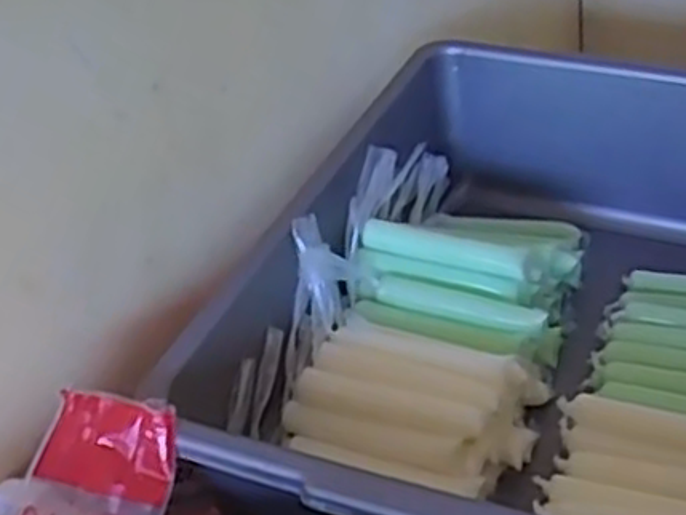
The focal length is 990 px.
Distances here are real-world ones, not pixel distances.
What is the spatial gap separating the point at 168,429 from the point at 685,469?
25.7cm

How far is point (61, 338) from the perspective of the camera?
19.24 inches

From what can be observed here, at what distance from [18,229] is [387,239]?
0.21 metres

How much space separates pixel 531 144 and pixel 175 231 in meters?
0.28

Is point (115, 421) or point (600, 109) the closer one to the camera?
point (115, 421)

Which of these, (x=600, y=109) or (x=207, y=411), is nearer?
(x=207, y=411)

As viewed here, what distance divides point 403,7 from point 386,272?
1.749 ft

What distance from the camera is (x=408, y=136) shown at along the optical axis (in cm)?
71.5

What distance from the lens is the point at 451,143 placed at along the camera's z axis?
0.71 metres

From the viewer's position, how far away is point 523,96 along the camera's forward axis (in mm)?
678

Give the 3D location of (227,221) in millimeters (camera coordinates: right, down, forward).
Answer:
(-66, -21, 584)

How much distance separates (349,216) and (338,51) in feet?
0.51

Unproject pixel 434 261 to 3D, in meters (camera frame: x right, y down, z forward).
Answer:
(0.054, 0.002, 0.577)

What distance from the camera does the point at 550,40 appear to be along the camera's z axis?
1.13 meters

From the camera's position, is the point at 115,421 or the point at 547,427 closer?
the point at 115,421

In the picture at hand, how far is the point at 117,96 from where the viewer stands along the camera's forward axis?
0.49 m

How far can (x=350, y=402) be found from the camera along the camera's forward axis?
1.697ft

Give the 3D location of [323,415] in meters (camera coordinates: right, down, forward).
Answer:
(-0.009, 0.082, 0.524)

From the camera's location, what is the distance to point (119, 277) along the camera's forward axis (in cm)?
52.4

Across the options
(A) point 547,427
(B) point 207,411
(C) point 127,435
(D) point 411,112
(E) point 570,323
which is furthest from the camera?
(D) point 411,112

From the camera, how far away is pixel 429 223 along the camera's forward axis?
0.68 m

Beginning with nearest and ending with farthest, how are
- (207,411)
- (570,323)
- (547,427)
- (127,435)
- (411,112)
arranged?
1. (127,435)
2. (207,411)
3. (547,427)
4. (570,323)
5. (411,112)

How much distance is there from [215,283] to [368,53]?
0.722ft
